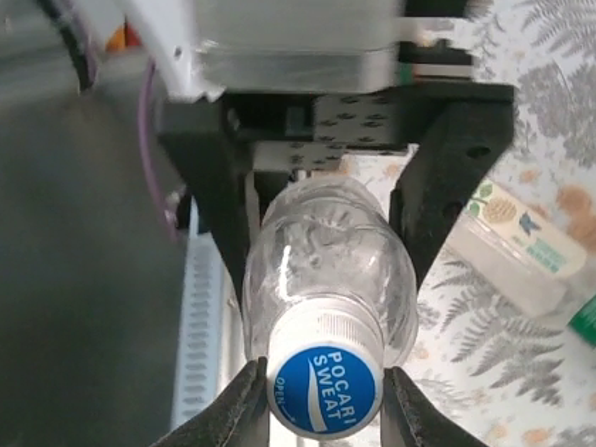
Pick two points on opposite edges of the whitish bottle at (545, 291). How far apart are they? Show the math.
Actual span ≈ 7.2 cm
Endpoints: (525, 315), (582, 248)
Apparent span = sqrt((582 - 525)^2 + (315 - 248)^2) = 88 px
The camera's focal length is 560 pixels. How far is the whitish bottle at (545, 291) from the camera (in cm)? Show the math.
Depth = focal length * actual span / apparent span = 560 * 7.2 / 88 = 45.8 cm
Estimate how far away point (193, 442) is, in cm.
9.1
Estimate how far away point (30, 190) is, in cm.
68.2
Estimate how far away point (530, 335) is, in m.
0.463
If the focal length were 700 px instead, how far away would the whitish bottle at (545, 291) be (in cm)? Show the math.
Depth = focal length * actual span / apparent span = 700 * 7.2 / 88 = 57.3 cm
